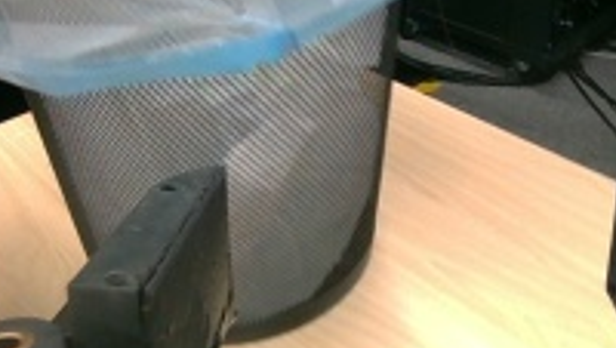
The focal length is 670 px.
[request] Which is more close to camera, the spot at <331, 75> or the spot at <47, 291>?
[reply] The spot at <331, 75>
[request] distance from camera to the spot at <494, 161>?
[reply] ~53.5 cm
[request] Camera-to-spot at <164, 198> range?
[reply] ~9.0 cm
[request] How far does the spot at <164, 198> sit from the spot at <494, 161>?
[reply] ~47.6 cm
[request] What depth would a depth sensor at the camera report for the spot at <309, 78>?
[reply] ~32.3 cm
[request] How far is it from the spot at <562, 137> over to the spot at <309, 78>?
[reply] ~147.2 cm
